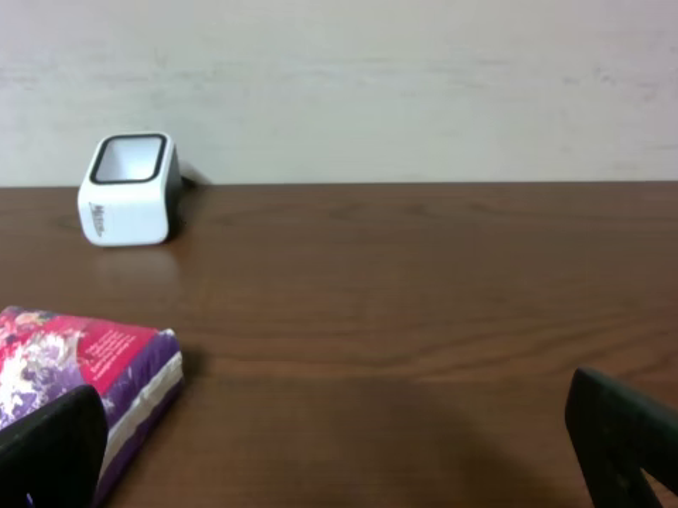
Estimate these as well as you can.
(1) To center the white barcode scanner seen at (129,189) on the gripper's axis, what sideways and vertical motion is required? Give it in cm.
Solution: 19.8 centimetres to the left, then 6.2 centimetres down
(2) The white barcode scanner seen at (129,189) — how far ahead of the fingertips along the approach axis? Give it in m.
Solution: 0.368 metres
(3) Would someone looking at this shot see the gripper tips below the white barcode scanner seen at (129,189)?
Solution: yes
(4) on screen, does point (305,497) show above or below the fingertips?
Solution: below
